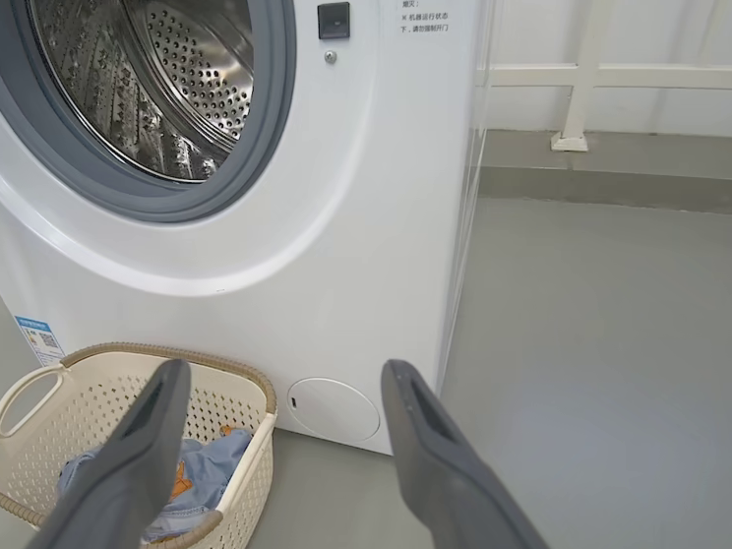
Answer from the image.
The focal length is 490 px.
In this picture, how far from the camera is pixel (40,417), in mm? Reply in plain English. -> The z-distance from the camera to pixel (40,417) is 468 millimeters.
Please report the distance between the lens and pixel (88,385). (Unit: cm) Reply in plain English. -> Relative to the camera, pixel (88,385) sits at a depth of 52 centimeters.
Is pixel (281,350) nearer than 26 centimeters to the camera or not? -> No.
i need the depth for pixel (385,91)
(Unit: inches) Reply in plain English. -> The z-distance from the camera to pixel (385,91) is 13 inches.
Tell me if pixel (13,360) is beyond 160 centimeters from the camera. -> No.
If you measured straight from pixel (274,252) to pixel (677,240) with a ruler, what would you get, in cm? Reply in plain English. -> Pixel (274,252) and pixel (677,240) sit about 82 centimeters from each other.
